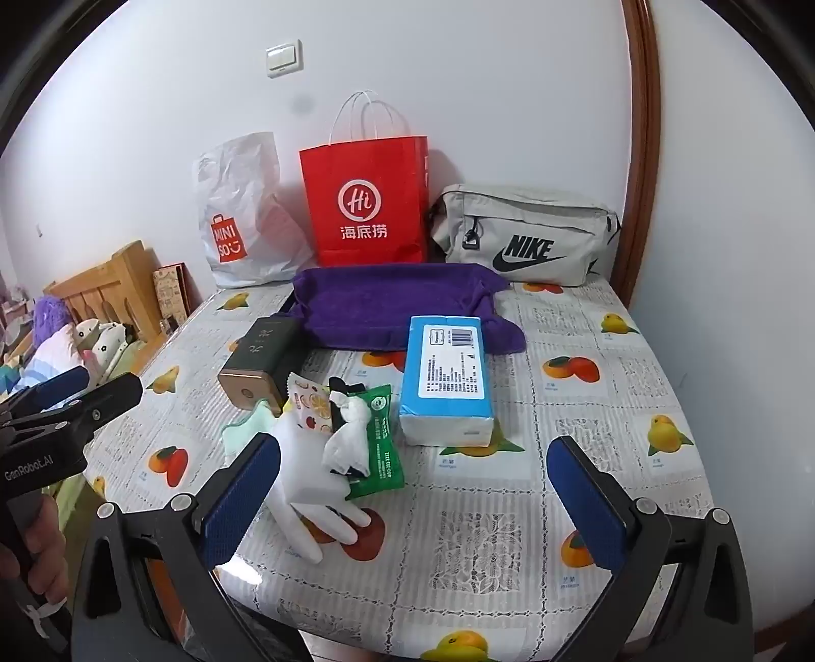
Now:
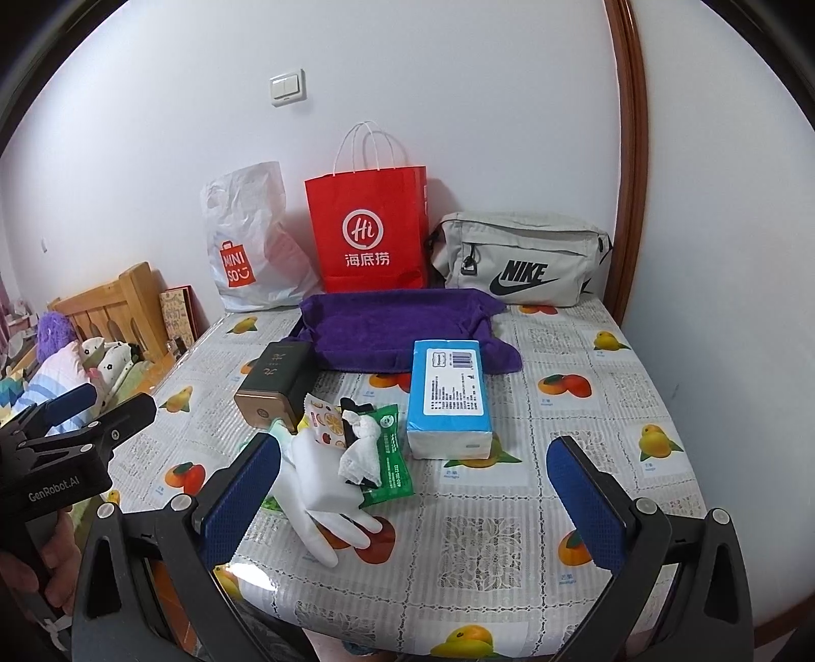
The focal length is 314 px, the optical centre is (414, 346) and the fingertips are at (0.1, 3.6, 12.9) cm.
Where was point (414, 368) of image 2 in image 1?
[410, 346]
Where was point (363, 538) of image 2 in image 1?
[350, 532]
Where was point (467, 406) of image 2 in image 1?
[466, 388]
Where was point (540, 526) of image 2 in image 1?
[543, 524]
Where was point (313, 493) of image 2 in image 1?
[295, 482]
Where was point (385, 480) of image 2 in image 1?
[374, 470]
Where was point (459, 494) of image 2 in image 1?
[455, 486]
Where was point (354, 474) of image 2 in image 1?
[340, 463]
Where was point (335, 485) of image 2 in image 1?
[319, 474]
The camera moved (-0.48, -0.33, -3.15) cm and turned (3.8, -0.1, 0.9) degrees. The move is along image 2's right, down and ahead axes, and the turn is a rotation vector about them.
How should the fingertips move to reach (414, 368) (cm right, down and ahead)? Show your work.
In image 1: (410, 346)
Lens distortion: small
With the camera's turn undone = (410, 346) rotated by (-3.8, 0.1, -0.9) degrees = (411, 367)
Disparity in x = 411 − 414 = -3 px, too small to triangulate
Estimated depth ≈ 38.7 cm
Right of the camera = (x − centre x) × depth / focal length = (414 − 414) × 38.7 / 314 = 0.0 cm
Down from the camera = (y − centre y) × depth / focal length = (368 − 346) × 38.7 / 314 = 2.7 cm
From the fingertips = (right, down, depth) − fingertips = (0.0, 2.7, 38.7) − (0.1, 3.6, 12.9) = (-0.1, -0.9, 25.8) cm
Between the fingers? no
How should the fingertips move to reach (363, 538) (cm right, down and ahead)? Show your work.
In image 1: (350, 532)
Lens distortion: too large to triangulate
Estimated depth ≈ 25.3 cm
Right of the camera ≈ -4.7 cm
Down from the camera ≈ 18.1 cm
From the fingertips = (right, down, depth) − fingertips = (-4.7, 18.1, 25.3) − (0.1, 3.6, 12.9) = (-4.8, 14.5, 12.4) cm
Between the fingers? no
